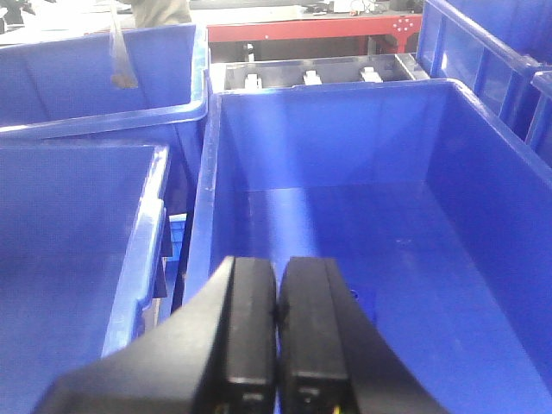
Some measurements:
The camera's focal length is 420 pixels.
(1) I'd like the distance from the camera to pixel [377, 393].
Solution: 67 mm.
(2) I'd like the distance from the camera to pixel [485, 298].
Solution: 497 mm.
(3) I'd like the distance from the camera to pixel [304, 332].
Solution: 85 mm.
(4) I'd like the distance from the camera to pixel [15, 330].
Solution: 476 mm.
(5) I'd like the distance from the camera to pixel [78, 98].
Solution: 790 mm.
